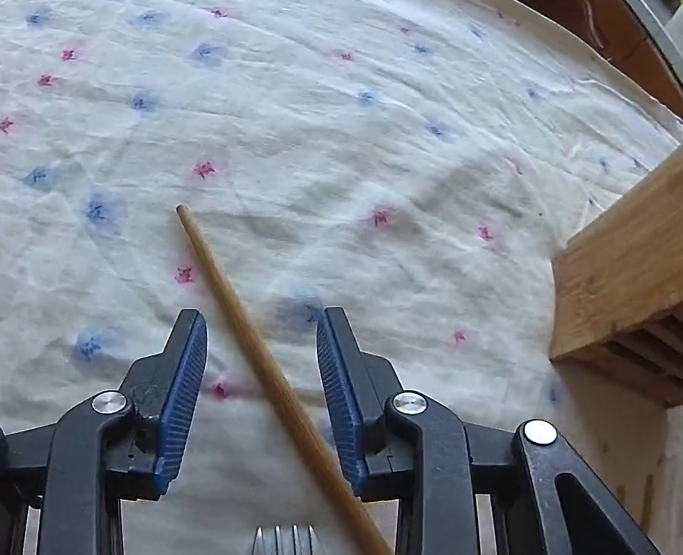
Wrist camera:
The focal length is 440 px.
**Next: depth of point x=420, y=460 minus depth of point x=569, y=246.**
Around -14.1 centimetres.

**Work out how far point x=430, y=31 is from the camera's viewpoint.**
Around 25.1 centimetres.

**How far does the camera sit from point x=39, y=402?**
Around 10.5 centimetres.

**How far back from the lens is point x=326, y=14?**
Around 21.6 centimetres.

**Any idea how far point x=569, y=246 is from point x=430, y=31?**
Around 15.8 centimetres.

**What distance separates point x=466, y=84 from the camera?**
Around 24.2 centimetres.

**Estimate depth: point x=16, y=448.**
Around 6.4 centimetres.

